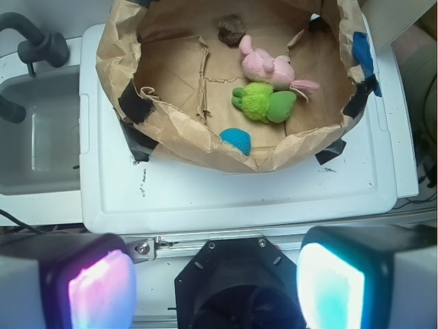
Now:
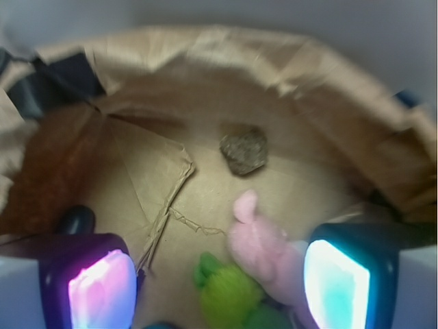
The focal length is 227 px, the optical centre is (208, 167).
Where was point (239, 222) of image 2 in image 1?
[246, 55]
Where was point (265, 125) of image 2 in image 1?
[238, 12]
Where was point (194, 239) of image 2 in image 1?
[224, 87]
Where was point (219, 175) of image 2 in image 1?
[223, 51]
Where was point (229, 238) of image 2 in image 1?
[244, 66]
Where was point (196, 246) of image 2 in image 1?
[227, 90]
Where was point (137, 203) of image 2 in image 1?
[183, 83]
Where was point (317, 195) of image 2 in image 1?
[281, 41]
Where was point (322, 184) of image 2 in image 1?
[281, 34]
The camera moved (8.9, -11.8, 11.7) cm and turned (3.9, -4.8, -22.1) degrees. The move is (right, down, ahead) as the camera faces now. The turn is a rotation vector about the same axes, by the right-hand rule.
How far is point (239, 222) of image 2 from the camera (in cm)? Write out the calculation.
Same point in image 1: (246, 55)
Lens distortion: small
Corrected for the turn = (246, 55) rotated by (-3.9, 4.8, 22.1) degrees = (301, 97)
Disparity in y = 97 - 222 = -125 px
Pixels from centre = 97 - 167 = -70 px
Depth = (focal length × move down - pixels from centre × move ahead) / disparity = (227 × (-11.8) - (-70) × 11.7) / (-125) = (-2678.6 - (-819)) / (-125) = -1859.6 / (-125) = 14.9 cm
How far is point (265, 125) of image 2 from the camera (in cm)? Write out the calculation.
Same point in image 1: (238, 12)
Lens distortion: too large to triangulate
Estimated depth ≈ 17.4 cm
